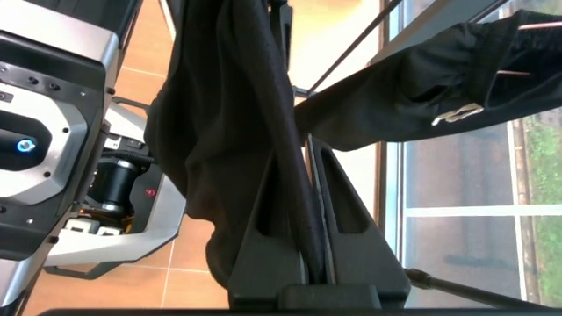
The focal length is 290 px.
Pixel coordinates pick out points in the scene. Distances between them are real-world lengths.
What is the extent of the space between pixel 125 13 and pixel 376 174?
1303mm

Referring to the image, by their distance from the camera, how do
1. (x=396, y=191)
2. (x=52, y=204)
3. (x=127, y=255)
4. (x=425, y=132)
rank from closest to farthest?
1. (x=52, y=204)
2. (x=425, y=132)
3. (x=127, y=255)
4. (x=396, y=191)

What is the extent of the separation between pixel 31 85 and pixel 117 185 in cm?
64.4

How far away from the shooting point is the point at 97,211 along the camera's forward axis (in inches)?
37.82

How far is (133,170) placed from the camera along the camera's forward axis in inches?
38.17

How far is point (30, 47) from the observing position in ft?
1.18

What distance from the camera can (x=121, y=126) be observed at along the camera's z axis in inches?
37.37

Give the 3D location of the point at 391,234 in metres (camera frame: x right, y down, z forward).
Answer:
(0.547, 0.382, 1.410)

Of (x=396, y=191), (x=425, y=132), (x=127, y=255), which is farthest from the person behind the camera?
(x=396, y=191)

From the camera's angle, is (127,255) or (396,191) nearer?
(127,255)

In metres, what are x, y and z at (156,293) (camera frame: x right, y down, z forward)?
(-0.500, 0.540, 1.116)

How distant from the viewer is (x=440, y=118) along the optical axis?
1.984ft

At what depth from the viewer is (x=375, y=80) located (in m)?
0.47

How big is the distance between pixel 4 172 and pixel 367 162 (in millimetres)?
1362

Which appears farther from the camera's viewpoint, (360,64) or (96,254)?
(360,64)

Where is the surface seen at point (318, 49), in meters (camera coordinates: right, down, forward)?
(0.212, -0.632, 1.633)

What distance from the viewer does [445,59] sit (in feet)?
1.25

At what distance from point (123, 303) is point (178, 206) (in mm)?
494

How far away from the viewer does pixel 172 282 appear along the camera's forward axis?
1137 millimetres

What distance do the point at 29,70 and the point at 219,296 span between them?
1.06 metres

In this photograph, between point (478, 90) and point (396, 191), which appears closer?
point (478, 90)

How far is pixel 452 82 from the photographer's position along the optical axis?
39.9cm

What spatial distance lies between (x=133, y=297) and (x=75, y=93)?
995 millimetres
